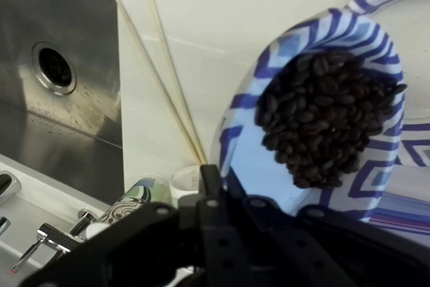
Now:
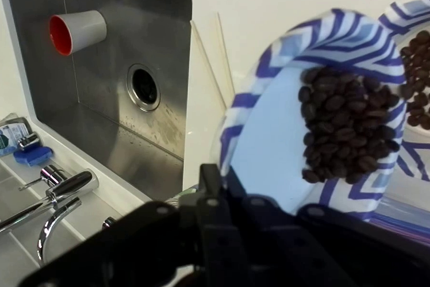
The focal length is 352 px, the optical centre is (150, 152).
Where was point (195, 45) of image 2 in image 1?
[125, 26]
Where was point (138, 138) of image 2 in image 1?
[56, 125]
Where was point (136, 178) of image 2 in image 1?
[60, 171]
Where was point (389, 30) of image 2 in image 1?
[361, 10]
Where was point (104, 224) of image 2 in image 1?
[40, 234]
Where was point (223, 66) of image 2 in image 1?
[162, 51]
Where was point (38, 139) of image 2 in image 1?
out of view
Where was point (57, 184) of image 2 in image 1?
out of view
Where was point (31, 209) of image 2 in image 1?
out of view
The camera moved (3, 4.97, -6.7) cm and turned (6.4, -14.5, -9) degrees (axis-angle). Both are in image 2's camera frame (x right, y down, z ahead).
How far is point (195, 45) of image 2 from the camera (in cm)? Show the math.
Same point in image 1: (125, 26)
Lens distortion: small
Corrected for the turn = (125, 26) rotated by (-6.4, 14.5, 9) degrees = (231, 71)
Parallax in x = 231 - 195 = 36 px
Pixels from centre = 231 - 150 = 81 px
Depth = (focal length * move right - pixels from centre * move ahead) / parallax = (352 * 3 - 81 * (-6.7)) / 36 = (1056 - (-542.7)) / 36 = 1598.7 / 36 = 44.4 cm
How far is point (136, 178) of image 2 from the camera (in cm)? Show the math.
Same point in image 1: (60, 171)
Lens distortion: small
Corrected for the turn = (60, 171) rotated by (-6.4, 14.5, 9) degrees = (145, 202)
Parallax in y = 202 - 178 = 24 px
Pixels from centre = 202 - 152 = 50 px
Depth = (focal length * move down - pixels from centre * move ahead) / parallax = (352 * 4.97 - 50 * (-6.7)) / 24 = (1749.44 - (-335)) / 24 = 2084.44 / 24 = 86.9 cm
